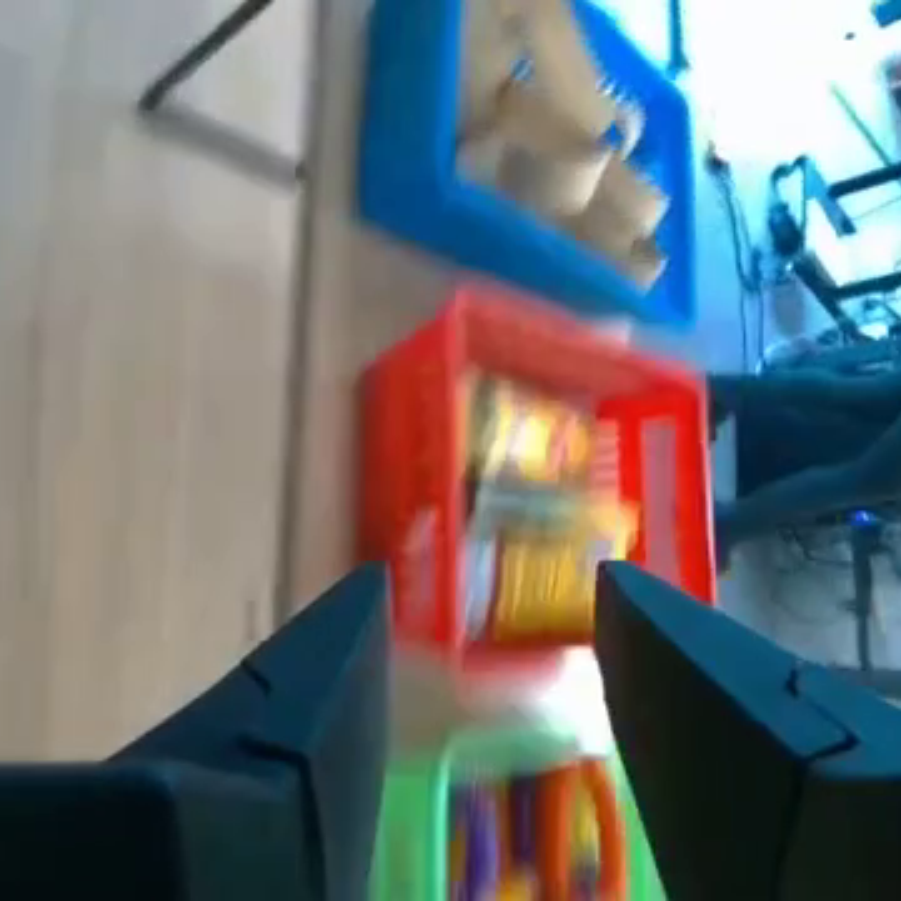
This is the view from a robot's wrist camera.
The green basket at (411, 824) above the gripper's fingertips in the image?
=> No.
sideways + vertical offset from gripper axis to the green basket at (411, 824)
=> Shift 0.7 in to the left and 5.6 in down.
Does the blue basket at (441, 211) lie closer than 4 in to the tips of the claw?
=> no
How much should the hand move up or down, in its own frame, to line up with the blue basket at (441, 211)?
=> The up/down offset of the blue basket at (441, 211) from the tool axis, in the gripper's frame, is 1.4 in up.
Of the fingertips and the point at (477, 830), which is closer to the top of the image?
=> The fingertips are nearer the top of the image than the point at (477, 830).
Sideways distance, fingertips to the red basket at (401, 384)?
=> Something like 0.8 in to the left.
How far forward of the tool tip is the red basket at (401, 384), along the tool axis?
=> Something like 6.5 in.
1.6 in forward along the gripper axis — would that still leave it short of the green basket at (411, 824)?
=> yes
